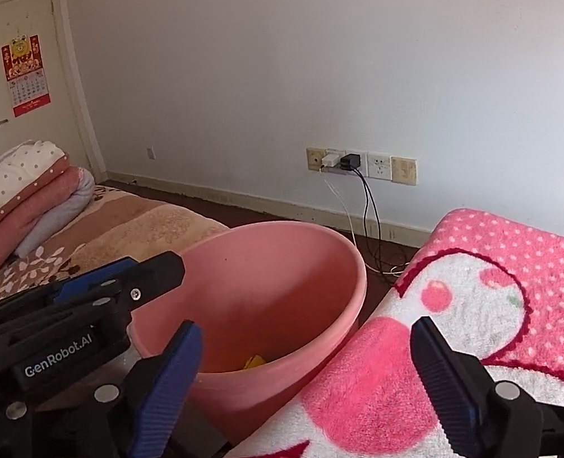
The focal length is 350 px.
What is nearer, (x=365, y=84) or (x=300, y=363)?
(x=300, y=363)

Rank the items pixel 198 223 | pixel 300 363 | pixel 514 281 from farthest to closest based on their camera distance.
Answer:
1. pixel 198 223
2. pixel 514 281
3. pixel 300 363

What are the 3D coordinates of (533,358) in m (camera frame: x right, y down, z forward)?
(0.182, 0.095, 0.191)

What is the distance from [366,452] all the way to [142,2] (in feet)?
6.717

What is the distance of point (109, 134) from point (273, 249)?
103.87 inches

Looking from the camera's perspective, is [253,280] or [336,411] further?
[253,280]

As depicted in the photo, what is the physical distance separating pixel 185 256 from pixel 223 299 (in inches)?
2.93

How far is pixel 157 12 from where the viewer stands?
1429 mm

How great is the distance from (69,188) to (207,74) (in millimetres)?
1078

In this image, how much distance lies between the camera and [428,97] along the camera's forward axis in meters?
0.864

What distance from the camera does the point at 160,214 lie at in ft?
1.598

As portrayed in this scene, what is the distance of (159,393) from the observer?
0.257 ft

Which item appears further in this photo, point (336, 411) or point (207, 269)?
point (207, 269)

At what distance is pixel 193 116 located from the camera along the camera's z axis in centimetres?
163.2

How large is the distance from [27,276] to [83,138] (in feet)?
9.463

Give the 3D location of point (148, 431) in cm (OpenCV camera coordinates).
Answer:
(-3.3, 4.8, 6.8)

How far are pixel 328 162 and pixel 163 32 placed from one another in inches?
44.44

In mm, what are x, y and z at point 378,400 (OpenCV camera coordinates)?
(62, 114, 202)

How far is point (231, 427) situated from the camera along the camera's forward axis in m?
0.267

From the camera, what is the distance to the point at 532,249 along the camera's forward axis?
280 mm

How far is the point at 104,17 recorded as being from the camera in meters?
1.777

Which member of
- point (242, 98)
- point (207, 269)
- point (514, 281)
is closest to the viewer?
point (514, 281)

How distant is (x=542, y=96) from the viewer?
2.093 feet
